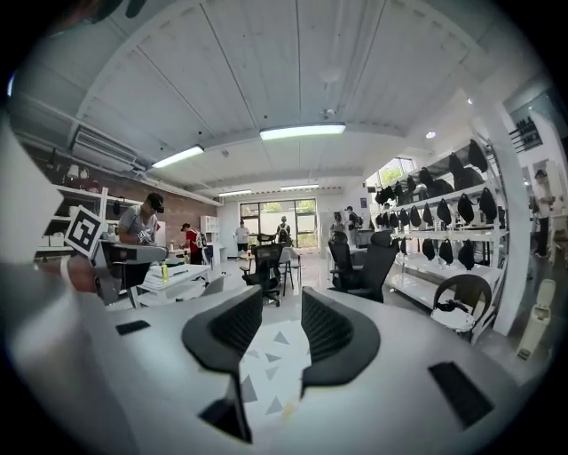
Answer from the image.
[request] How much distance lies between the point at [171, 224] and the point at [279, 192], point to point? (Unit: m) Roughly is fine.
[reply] 3.8
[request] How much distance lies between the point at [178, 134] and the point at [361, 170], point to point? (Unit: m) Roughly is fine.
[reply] 4.5
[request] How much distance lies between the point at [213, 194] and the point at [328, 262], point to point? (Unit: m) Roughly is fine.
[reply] 4.7
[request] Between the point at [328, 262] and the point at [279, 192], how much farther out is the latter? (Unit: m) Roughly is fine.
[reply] 2.0
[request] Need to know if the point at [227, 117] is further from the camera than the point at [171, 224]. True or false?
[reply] False.
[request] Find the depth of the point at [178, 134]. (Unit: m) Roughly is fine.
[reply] 1.7
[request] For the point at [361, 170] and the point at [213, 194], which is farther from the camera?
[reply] point at [213, 194]
